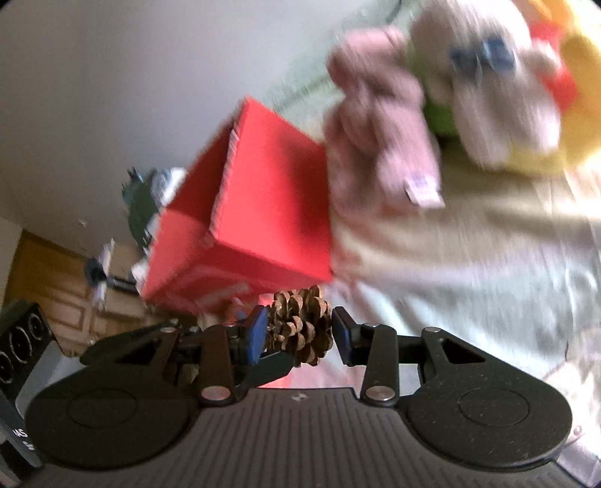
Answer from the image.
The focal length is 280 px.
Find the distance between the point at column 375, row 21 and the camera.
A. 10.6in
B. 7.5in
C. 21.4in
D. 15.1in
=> D
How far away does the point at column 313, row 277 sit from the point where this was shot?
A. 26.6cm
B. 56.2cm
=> A
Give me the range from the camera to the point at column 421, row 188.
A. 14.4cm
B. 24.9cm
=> A
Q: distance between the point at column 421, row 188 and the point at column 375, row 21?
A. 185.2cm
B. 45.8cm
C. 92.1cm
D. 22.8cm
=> B
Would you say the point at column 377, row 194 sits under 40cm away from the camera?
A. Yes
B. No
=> A
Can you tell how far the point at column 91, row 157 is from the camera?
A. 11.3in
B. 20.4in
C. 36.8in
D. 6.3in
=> C
